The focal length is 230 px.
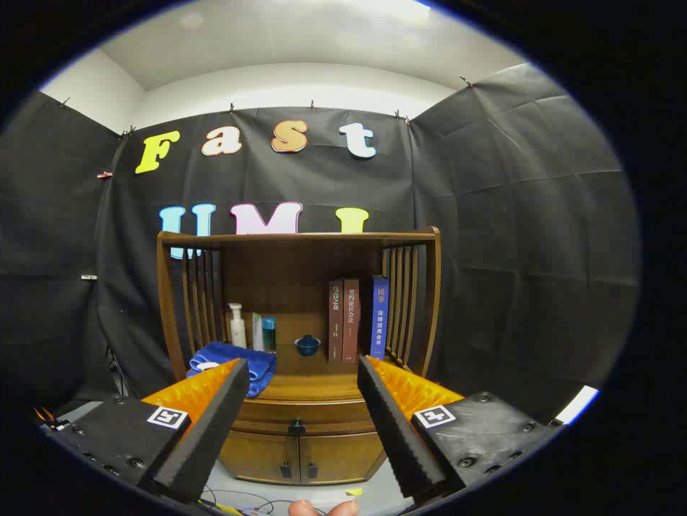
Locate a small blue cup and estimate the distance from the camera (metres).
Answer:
[307,345], 0.625 metres

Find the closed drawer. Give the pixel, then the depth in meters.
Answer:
[300,415], 0.382 meters

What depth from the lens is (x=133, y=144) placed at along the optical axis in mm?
897

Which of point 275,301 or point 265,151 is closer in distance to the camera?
point 275,301

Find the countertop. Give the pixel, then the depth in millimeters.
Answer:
(307, 387), 454 millimeters

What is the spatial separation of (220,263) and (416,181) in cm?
111.7

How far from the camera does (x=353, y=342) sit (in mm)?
592

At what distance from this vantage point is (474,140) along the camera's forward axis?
2.817 feet

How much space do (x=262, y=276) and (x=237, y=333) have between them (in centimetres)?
23.1

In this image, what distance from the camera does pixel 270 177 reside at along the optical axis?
3.630ft

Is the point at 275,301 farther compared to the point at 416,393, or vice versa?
the point at 275,301

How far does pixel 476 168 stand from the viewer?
0.89 meters

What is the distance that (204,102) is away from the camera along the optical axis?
3.493 feet

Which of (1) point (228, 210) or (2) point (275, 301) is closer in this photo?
(2) point (275, 301)

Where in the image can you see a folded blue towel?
(258, 364)

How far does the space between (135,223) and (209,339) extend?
3.213ft

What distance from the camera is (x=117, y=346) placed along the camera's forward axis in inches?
31.85

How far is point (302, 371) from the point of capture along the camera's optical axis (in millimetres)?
536

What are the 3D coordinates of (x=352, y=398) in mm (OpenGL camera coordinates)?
(32, -337, -415)

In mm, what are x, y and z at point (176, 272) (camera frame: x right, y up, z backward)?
(-813, -76, -939)

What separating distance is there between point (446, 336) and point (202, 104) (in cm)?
221.3
